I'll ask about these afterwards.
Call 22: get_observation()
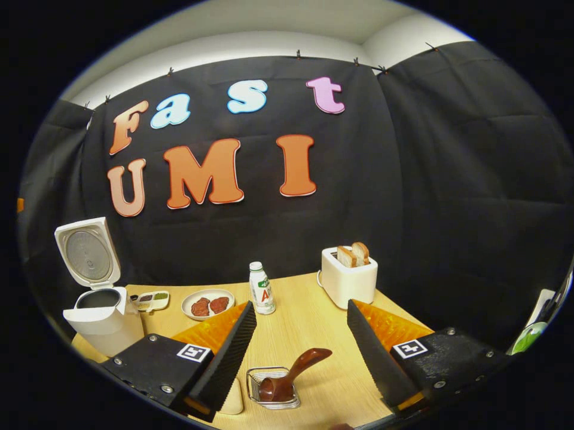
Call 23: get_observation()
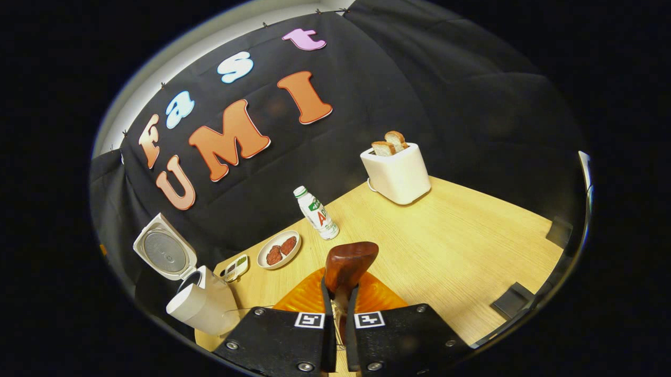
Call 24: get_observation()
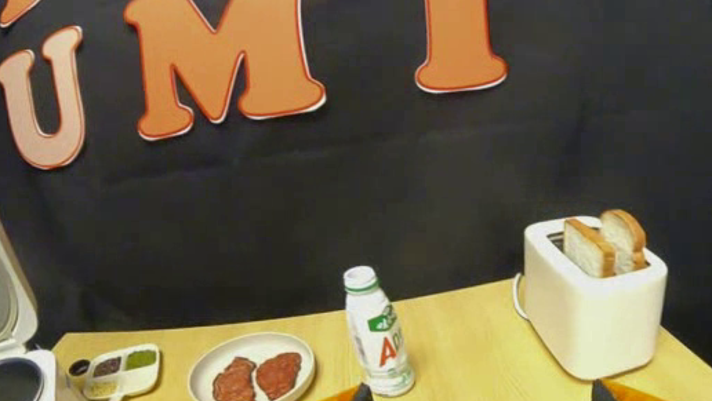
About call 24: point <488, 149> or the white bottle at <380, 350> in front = the white bottle at <380, 350>
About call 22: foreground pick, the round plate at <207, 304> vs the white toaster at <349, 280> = the white toaster
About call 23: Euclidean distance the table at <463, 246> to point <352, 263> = 10.5 inches
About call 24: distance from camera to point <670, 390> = 13.6 inches
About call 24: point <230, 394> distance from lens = 21.3 inches
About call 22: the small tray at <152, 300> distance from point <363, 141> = 48.5 inches
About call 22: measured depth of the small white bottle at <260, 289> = 18.6 inches
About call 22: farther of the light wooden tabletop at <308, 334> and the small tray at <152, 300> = the small tray
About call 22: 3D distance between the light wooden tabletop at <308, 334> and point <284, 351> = 3.2 inches
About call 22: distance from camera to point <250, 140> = 29.4 inches
